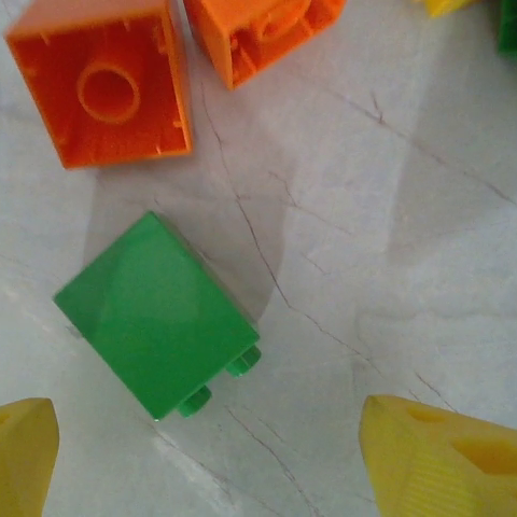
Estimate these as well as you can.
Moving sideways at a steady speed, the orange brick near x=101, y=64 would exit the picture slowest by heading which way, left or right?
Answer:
right
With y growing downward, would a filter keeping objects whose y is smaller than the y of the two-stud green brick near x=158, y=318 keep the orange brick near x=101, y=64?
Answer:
yes
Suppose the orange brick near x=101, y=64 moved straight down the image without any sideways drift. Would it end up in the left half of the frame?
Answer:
yes
